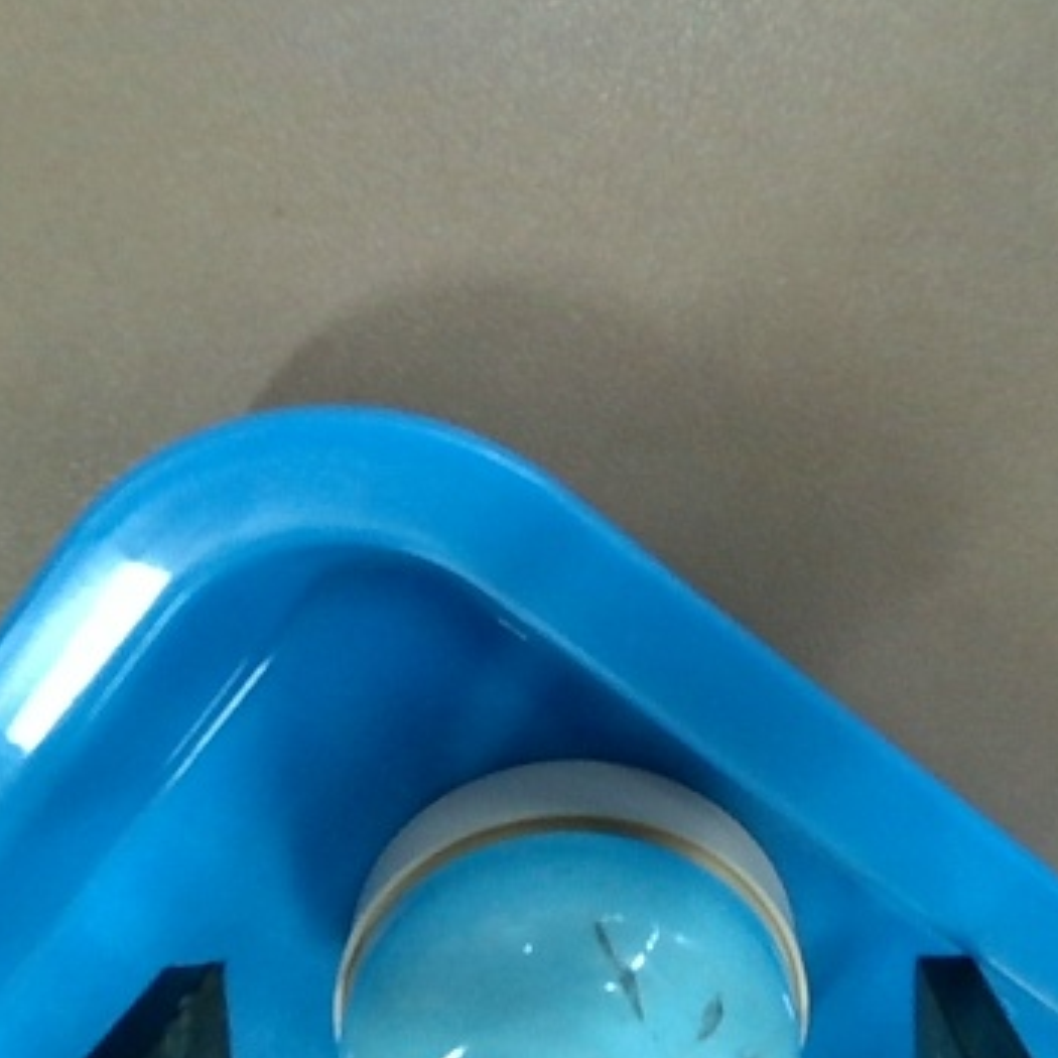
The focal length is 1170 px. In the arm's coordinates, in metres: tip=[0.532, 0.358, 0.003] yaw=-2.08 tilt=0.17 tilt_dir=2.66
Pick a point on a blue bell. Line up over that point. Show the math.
Blue bell: pixel (569, 1041)
Spot straight below the gripper: (573, 980)
Error right in the picture ≈ 0.002 m
Error up in the picture ≈ 0.019 m (measured parallel to the ground, though from here the point appears below the landing spot)
Picture right, in the arm's axes = (cos(yaw), sin(yaw)) = (cos(-2.08), sin(-2.08)) = (-0.487, -0.873)
Picture up, in the arm's axes = (-sin(yaw), cos(yaw)) = (0.873, -0.487)
Move = error right · picture right + error up · picture up = 0.002 · (-0.487, -0.873) + 0.019 · (0.873, -0.487) = (0.016, -0.011) m
New position = tip + move = (0.532, 0.358) + (0.016, -0.011) = (0.548, 0.347) m
Distance to move = √(0.016² + (-0.011)²) = 0.019 m
Already lined up (within 0.02 m)? 0.019 < 0.02, so yes
